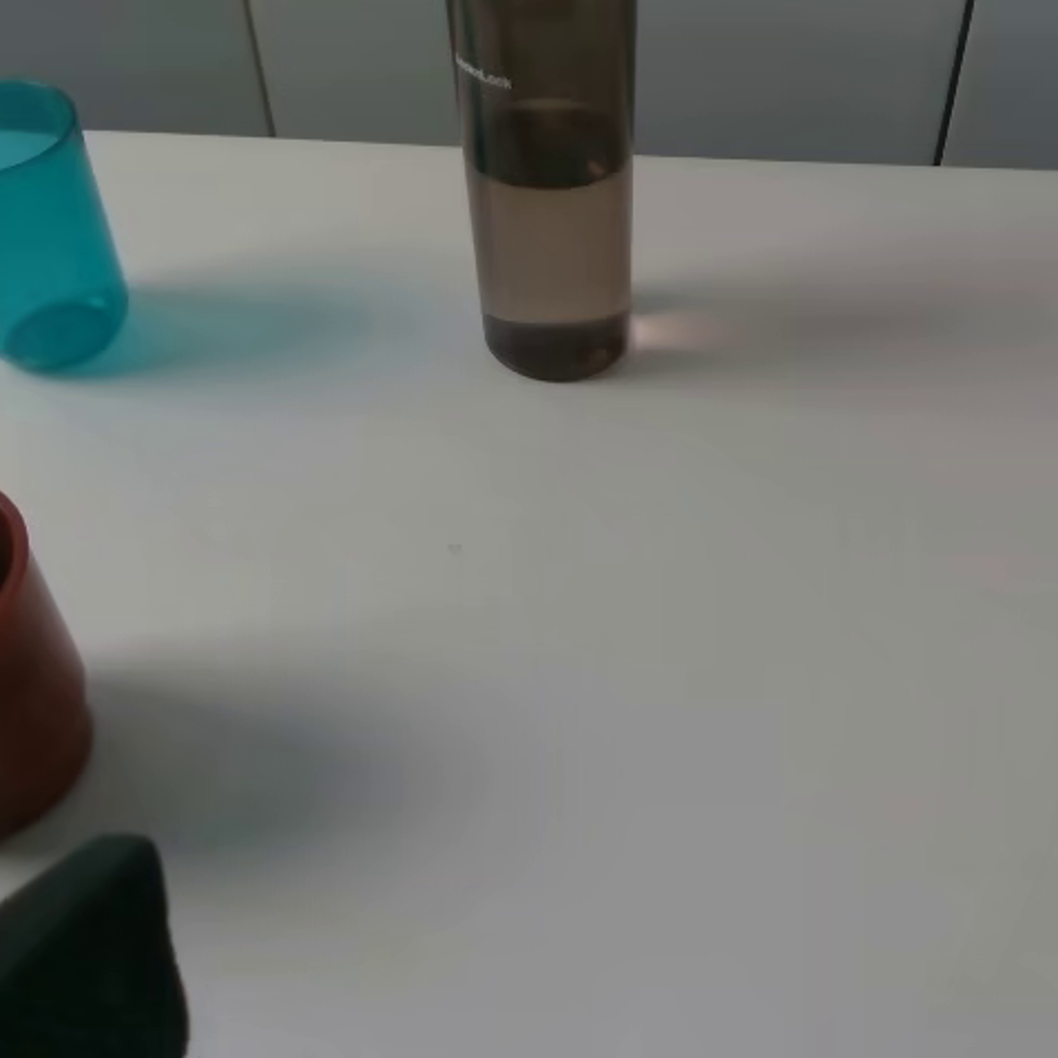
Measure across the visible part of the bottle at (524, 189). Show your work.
Actual size ≈ 5.9 cm
Endpoints: (468, 189), (629, 189)
Size in the image = 629 − 468 = 161 px
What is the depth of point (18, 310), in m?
0.518
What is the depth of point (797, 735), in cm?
43.1
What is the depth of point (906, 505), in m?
0.503
